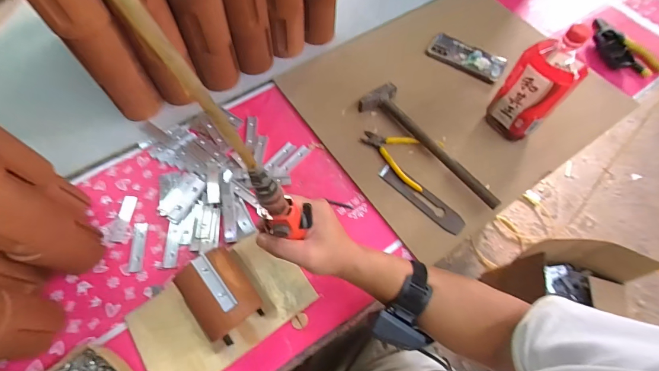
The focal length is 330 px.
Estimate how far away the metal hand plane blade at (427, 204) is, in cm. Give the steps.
Edge pixels: (383, 167), (462, 230)
Physical span across the view ~ 17.7 cm
Span in pixels = sqrt((462 - 383)**2 + (230 - 167)**2) = 101 px
Distance from the camera = focal length * physical span / span in pixels = 330 * 17.7 / 101 = 57.8 cm
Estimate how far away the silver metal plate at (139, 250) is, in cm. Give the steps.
Edge pixels: (141, 223), (134, 273)
Physical span across the view ~ 8.2 cm
Span in pixels = sqrt((141 - 134)**2 + (273 - 223)**2) = 50 px
Distance from the camera = focal length * physical span / span in pixels = 330 * 8.2 / 50 = 54.1 cm
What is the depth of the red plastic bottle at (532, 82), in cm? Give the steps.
Edge pixels: (491, 126), (590, 27)
Physical span across the view ~ 23.8 cm
Span in pixels = sqrt((590 - 491)**2 + (126 - 27)**2) = 140 px
Distance from the camera = focal length * physical span / span in pixels = 330 * 23.8 / 140 = 56.1 cm
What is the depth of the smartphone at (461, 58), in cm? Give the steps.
Edge pixels: (430, 41), (503, 73)
Physical span across the view ~ 17.0 cm
Span in pixels = sqrt((503 - 430)**2 + (73 - 41)**2) = 80 px
Distance from the camera = focal length * physical span / span in pixels = 330 * 17.0 / 80 = 70.1 cm
